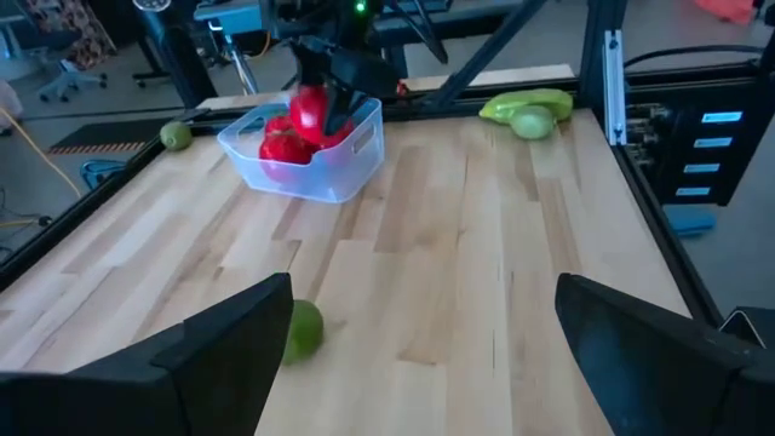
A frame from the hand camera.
From the current fingertip position, the tomato @ (x=310, y=101) is reached by moving 0.10 meters left, 0.03 meters up and 0.36 meters forward.
For alignment with the small round green lime @ (x=305, y=332), the direction of travel is left.
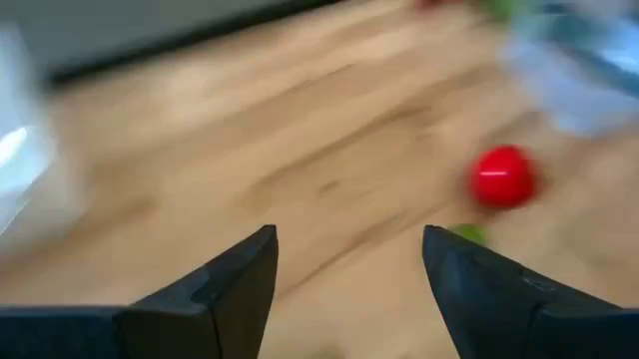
For alignment with the red tomato @ (x=502, y=176), the direction of travel is right.
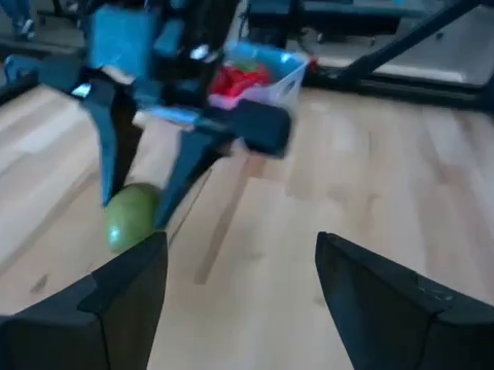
For alignment with the small round green lime, the direction of travel is left.
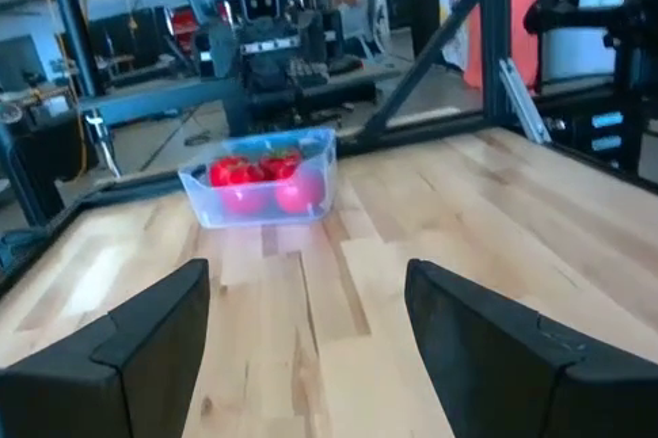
For alignment with the red tomato @ (x=243, y=198), the direction of travel is left.
